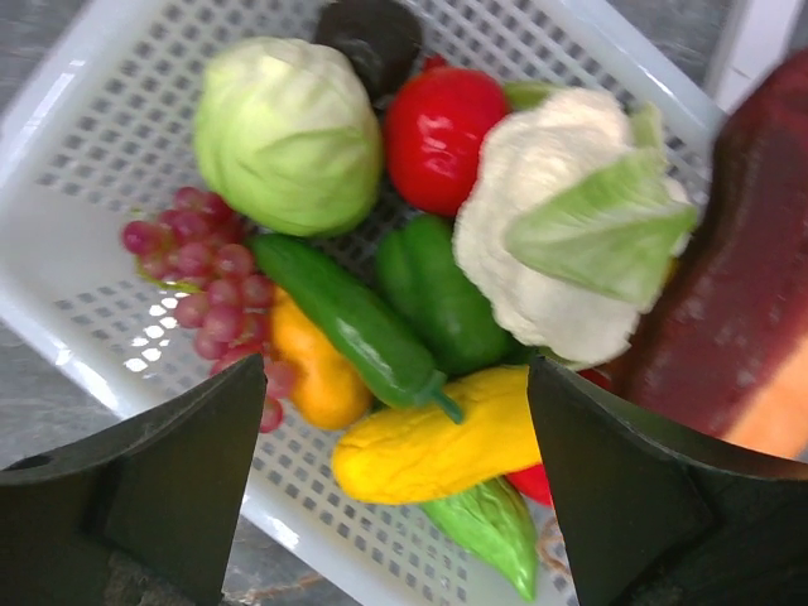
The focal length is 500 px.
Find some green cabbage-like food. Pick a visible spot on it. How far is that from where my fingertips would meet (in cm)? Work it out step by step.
Where the fingertips would meet: pixel (395, 373), depth ≈ 14.9 cm
Green cabbage-like food: pixel (287, 138), depth ≈ 20.8 cm
Forward = object depth − fingertip depth = 20.8 − 14.9 = 5.9 cm
Right of the fingertips ≈ -4.6 cm
Down from the fingertips ≈ -9.1 cm
Straight-line distance = √(forward² + right² + down²) = √(5.9² + (-4.6)² + (-9.1)²) = 11.8 cm
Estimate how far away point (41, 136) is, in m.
0.205
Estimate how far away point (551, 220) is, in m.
0.138
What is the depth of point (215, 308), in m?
0.232
